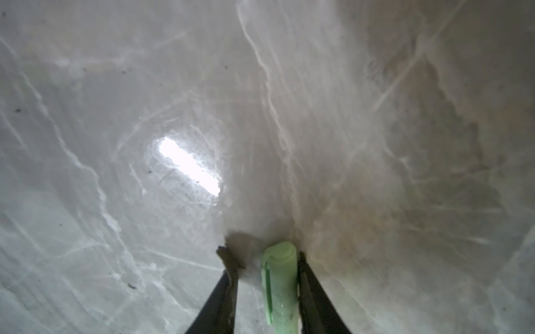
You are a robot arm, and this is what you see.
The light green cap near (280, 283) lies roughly 1.0 cm from the fingertips.
